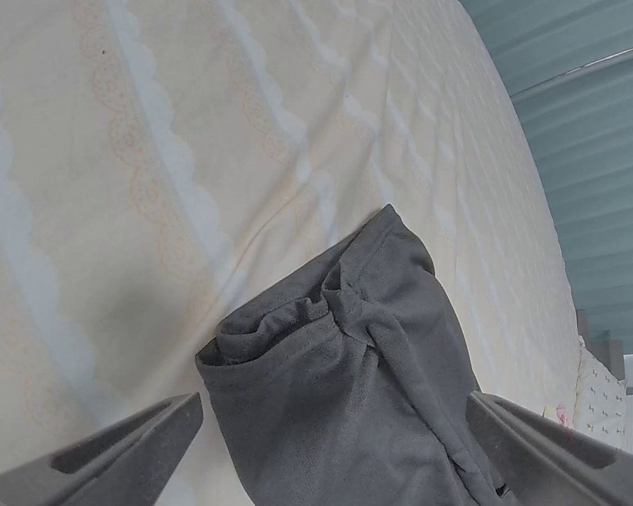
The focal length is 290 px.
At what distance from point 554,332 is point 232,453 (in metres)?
0.876

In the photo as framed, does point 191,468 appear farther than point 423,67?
No

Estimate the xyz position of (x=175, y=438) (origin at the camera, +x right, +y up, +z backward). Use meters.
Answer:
(-0.043, -0.055, -0.074)

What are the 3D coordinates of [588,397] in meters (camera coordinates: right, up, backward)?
(1.157, -0.619, -0.863)

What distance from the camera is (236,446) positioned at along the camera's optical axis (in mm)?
115

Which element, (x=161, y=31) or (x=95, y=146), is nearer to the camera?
(x=95, y=146)

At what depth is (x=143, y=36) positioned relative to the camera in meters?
0.126

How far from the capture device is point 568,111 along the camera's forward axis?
99.9cm

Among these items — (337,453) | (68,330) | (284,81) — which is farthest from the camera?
(284,81)

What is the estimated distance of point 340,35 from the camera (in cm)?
23.8

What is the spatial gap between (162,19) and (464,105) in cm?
48.4

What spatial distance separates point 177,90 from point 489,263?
0.396 metres

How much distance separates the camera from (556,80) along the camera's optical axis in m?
0.964

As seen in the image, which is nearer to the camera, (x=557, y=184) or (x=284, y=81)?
(x=284, y=81)

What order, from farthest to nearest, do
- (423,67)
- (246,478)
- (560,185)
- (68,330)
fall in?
1. (560,185)
2. (423,67)
3. (246,478)
4. (68,330)

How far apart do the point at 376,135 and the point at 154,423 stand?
23.4 centimetres

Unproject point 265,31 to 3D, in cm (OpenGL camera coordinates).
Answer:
(-3.9, 16.2, -18.3)

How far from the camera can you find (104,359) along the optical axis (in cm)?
9.8

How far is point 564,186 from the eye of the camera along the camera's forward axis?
1.159 meters

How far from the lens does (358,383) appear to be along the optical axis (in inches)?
6.37

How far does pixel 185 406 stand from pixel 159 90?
145 millimetres

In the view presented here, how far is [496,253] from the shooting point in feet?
1.271

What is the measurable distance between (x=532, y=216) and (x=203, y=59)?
0.812 meters
